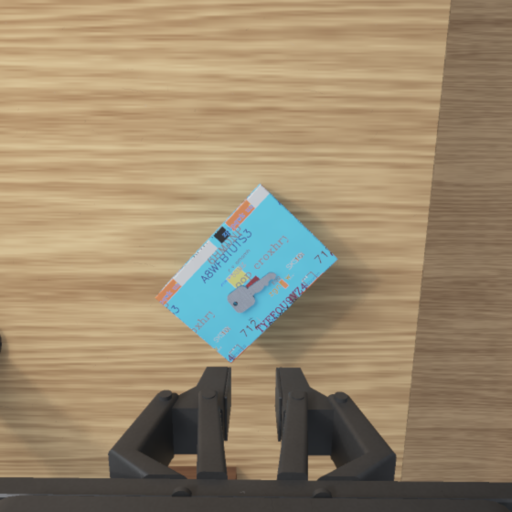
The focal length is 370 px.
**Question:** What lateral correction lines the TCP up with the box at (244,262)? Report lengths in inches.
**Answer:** Left: 0.3 inches.

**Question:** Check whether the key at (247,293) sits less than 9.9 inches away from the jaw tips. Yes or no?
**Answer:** Yes.

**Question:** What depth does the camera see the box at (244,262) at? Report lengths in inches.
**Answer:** 12.1 inches.

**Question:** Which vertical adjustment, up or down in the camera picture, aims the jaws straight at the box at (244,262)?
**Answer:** Up.

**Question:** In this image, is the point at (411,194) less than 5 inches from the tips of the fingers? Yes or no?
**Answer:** No.

